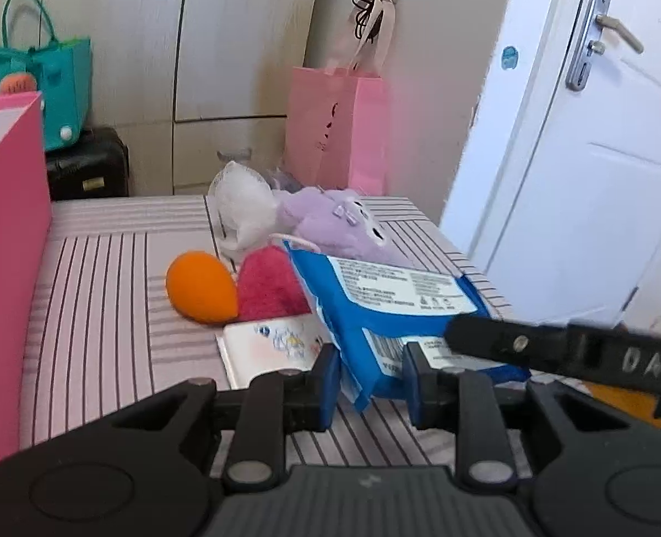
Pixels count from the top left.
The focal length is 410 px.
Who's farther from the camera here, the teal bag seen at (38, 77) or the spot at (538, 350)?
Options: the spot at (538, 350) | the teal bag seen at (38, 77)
the teal bag seen at (38, 77)
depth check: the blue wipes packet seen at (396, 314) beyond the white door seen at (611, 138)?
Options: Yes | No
No
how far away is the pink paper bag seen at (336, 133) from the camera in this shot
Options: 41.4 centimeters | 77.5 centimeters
77.5 centimeters
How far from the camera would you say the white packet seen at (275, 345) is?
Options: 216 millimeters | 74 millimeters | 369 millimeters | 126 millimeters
216 millimeters
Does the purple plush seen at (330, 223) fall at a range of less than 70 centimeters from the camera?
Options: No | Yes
Yes
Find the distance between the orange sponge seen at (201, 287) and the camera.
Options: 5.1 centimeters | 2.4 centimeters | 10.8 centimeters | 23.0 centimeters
23.0 centimeters
